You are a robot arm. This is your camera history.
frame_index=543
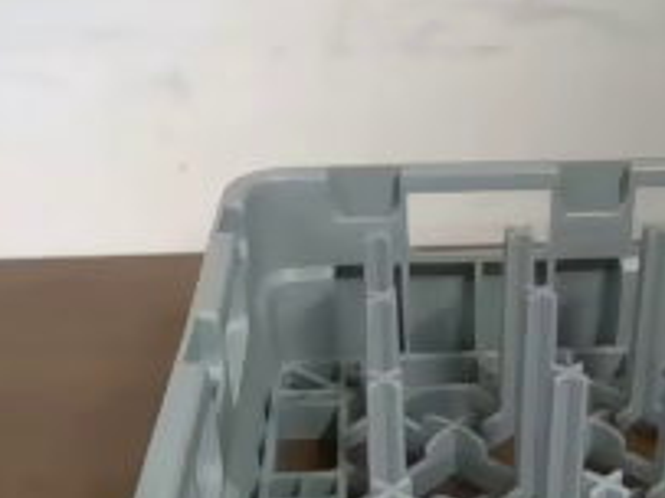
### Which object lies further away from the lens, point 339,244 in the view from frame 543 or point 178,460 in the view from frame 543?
point 339,244 in the view from frame 543

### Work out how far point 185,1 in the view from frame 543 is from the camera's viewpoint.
57.8 centimeters

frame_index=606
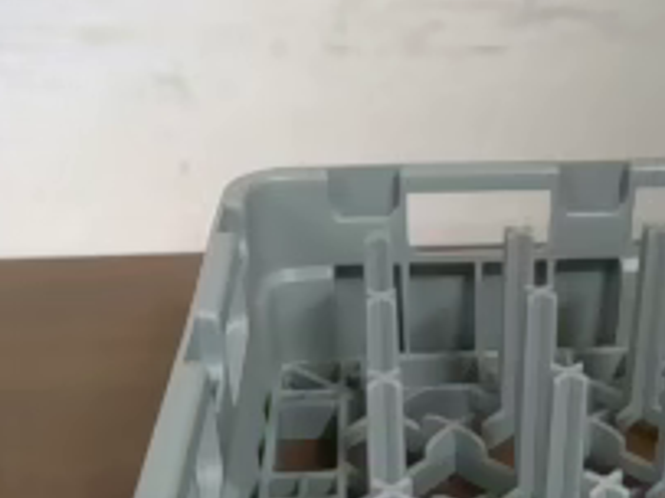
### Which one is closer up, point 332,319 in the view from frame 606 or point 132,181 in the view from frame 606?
point 332,319 in the view from frame 606

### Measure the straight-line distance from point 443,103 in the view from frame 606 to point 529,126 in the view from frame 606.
5.0 centimeters

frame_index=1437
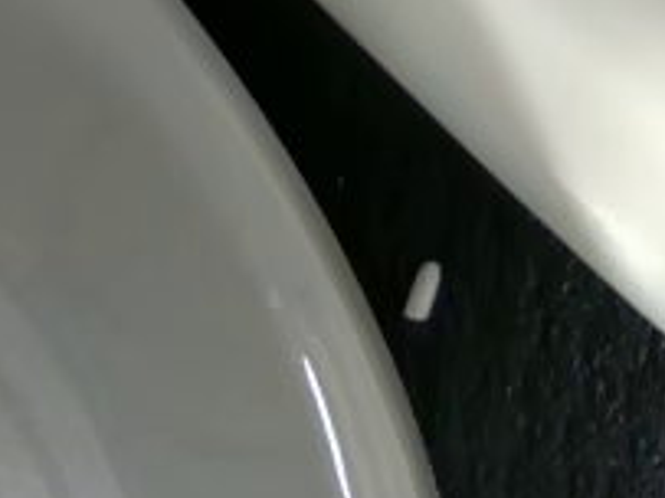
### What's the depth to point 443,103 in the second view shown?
59.3 centimeters

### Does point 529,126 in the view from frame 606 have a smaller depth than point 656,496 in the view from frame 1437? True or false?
false

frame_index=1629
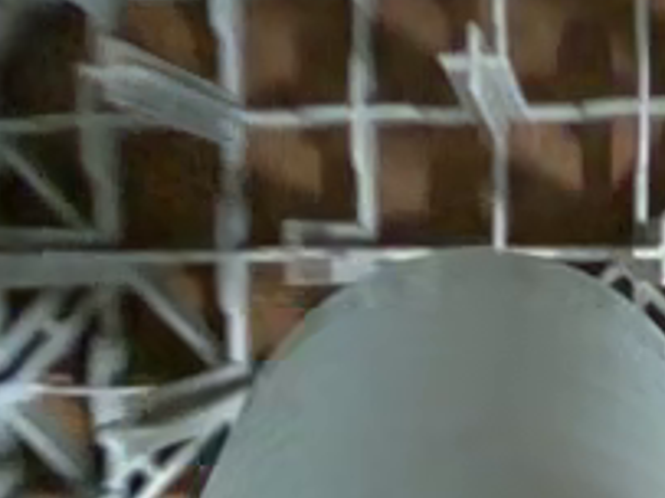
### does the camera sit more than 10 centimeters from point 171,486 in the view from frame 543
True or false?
true

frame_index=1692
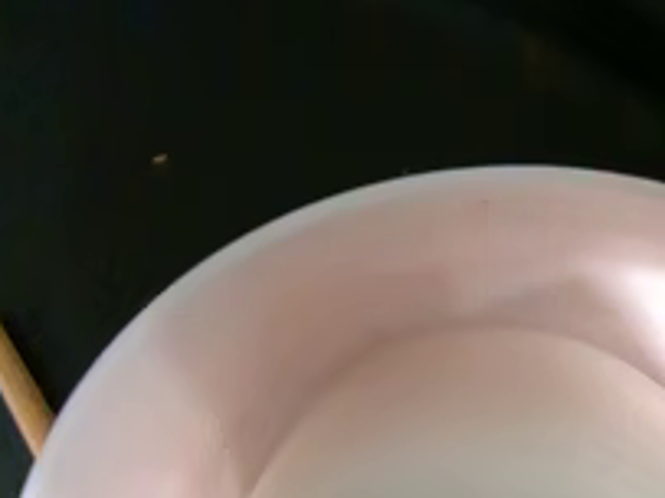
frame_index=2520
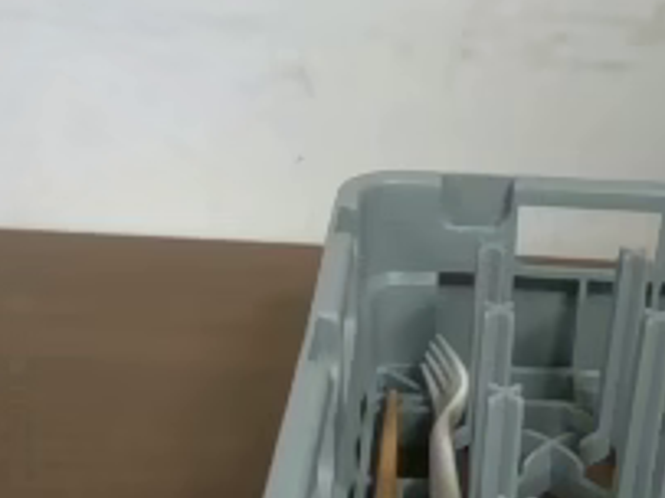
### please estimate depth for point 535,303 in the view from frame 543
36.8 centimeters

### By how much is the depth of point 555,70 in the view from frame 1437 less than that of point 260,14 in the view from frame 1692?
8.1 centimeters

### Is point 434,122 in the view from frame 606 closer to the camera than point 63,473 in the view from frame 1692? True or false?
false

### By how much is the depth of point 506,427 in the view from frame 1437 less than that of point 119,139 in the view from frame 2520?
53.1 centimeters

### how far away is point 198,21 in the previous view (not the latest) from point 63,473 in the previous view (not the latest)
7.1 centimeters

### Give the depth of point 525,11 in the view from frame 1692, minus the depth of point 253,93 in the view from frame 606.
-44.2 centimeters

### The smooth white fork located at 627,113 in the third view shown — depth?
7.9 centimeters

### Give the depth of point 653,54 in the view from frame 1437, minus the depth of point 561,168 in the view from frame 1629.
-21.2 centimeters

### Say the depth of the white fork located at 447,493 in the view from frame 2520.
36.0 centimeters

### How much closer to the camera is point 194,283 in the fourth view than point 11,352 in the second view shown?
22.2 centimeters

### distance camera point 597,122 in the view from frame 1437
8.0 centimeters

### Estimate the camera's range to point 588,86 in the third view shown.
7.9 centimeters

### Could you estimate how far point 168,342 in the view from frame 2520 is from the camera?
52.4 centimeters

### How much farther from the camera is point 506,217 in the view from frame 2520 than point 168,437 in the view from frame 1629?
13.6 centimeters

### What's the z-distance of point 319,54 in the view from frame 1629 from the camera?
30.4 centimeters

